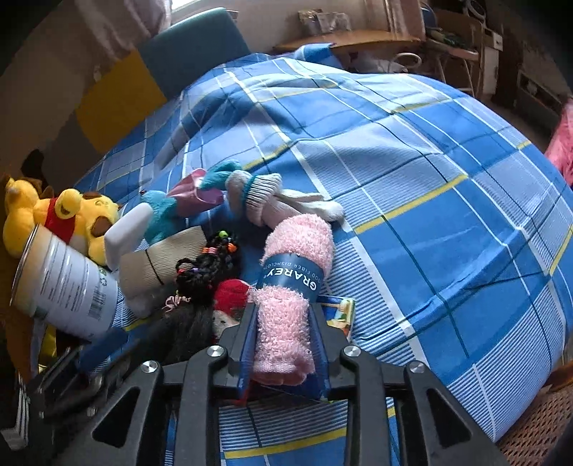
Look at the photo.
farther item, the point at <101, 236> vs the point at <165, 156> ... the point at <165, 156>
the point at <210, 146> → the point at <425, 341> length ... 417 millimetres
depth excess of the point at <210, 146> over the point at <425, 341> ... 229 millimetres
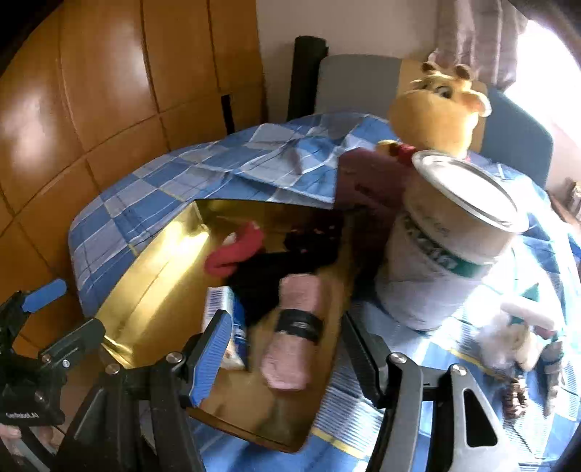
farther item, the point at <208, 116> vs the point at <209, 169> ... the point at <208, 116>
the point at <209, 169> → the point at <452, 194> length ... 570 millimetres
depth excess of the point at <296, 443> over the point at <452, 194> ... 24 millimetres
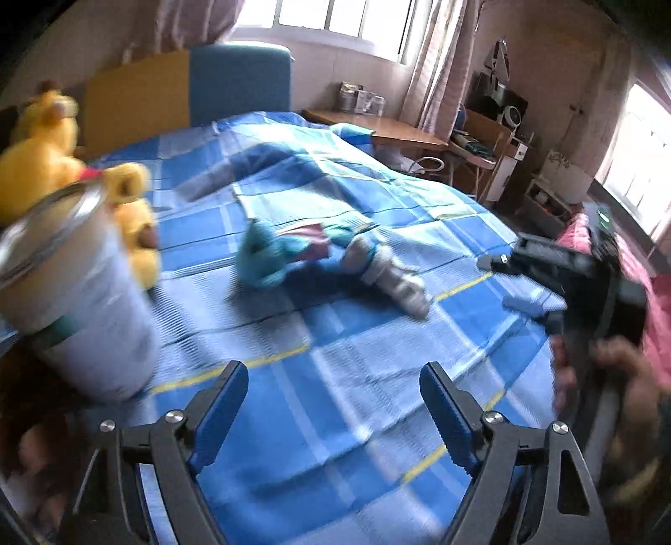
farther item, the point at <326, 420> vs the point at <440, 400> ... the point at <326, 420>
the point at <268, 291> → the point at <499, 328> length ... 308 millimetres
depth excess of the point at <499, 328> over the point at <185, 391> ... 111 millimetres
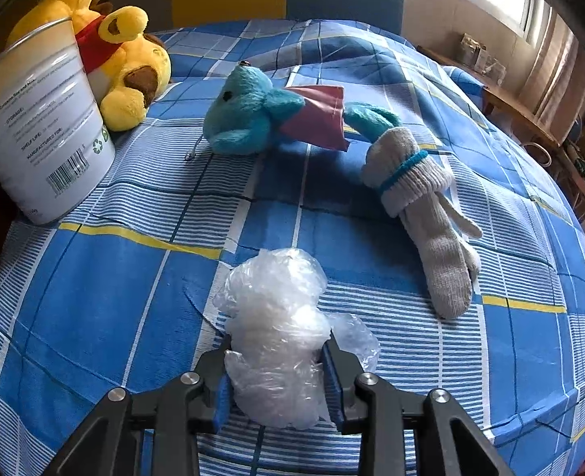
the point at <444, 285> → the point at <449, 261> length ... 16 millimetres
